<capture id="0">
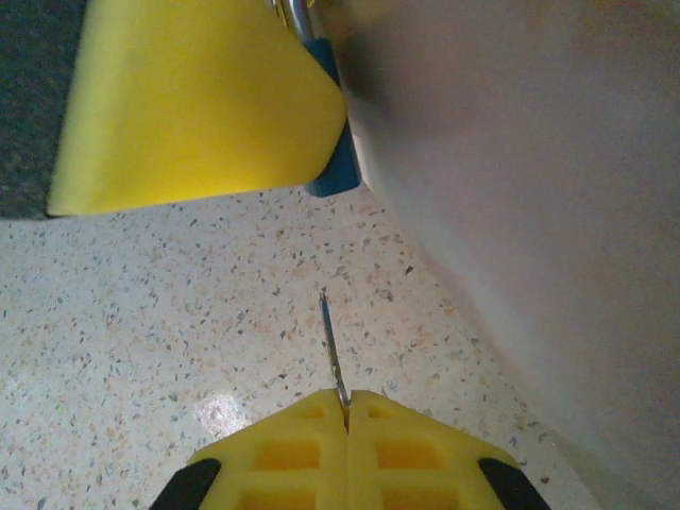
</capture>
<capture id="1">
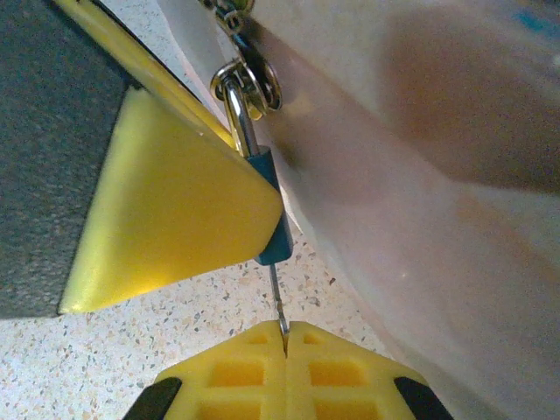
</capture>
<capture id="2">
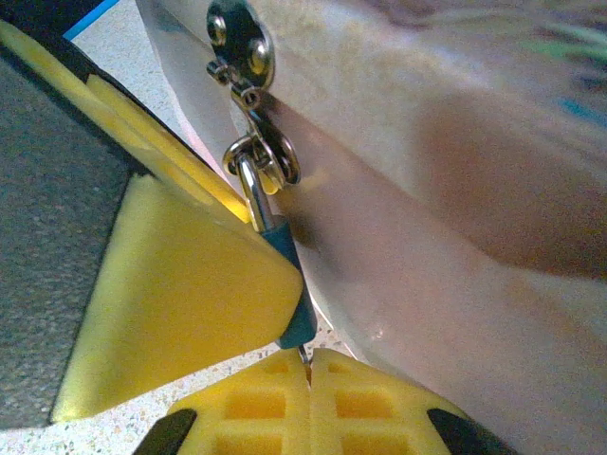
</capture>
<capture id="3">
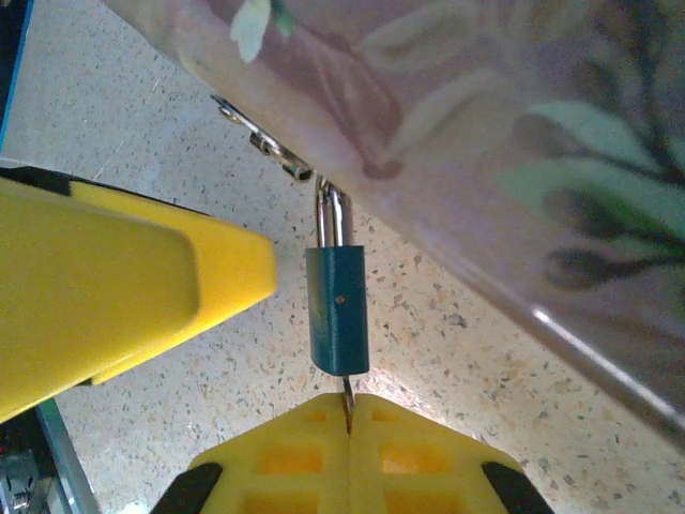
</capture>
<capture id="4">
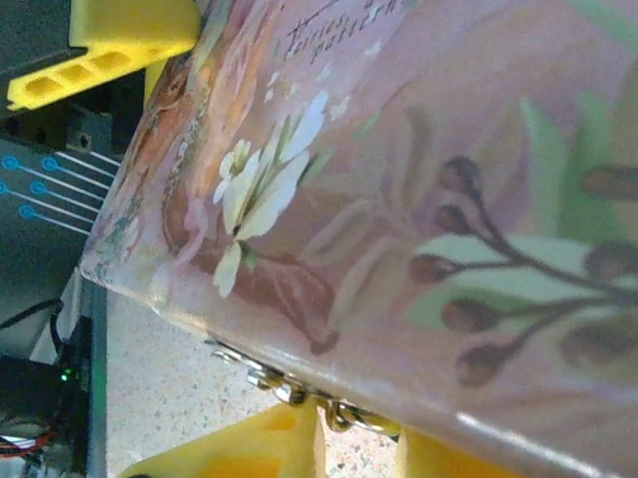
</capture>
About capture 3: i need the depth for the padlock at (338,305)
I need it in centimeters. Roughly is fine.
That's 8 cm.
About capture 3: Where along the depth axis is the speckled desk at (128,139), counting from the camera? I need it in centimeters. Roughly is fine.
27 cm or so.
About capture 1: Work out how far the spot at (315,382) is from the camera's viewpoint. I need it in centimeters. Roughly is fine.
7 cm or so.
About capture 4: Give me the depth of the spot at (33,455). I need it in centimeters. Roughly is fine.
Looks like 46 cm.
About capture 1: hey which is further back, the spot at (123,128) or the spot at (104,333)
The spot at (104,333) sits farther back.
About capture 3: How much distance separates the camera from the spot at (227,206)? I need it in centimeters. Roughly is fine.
20 cm from the camera.
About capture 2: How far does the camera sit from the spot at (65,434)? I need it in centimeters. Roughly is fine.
Roughly 19 cm.
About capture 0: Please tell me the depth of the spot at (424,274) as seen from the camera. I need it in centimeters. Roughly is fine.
Looks like 15 cm.
